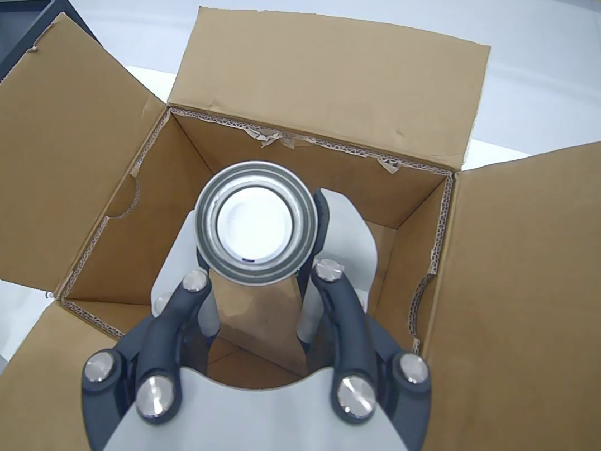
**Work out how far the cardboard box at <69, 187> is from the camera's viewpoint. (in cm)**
The cardboard box at <69, 187> is at a depth of 24 centimeters.

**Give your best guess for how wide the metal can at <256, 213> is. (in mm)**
A gripper closing on the metal can at <256, 213> needs an opening of about 41 millimeters.

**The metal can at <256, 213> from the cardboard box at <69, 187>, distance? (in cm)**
The direct distance between the metal can at <256, 213> and the cardboard box at <69, 187> works out to 24 centimeters.

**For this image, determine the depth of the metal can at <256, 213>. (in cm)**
Measured from the camera, the metal can at <256, 213> is 9 centimeters away.

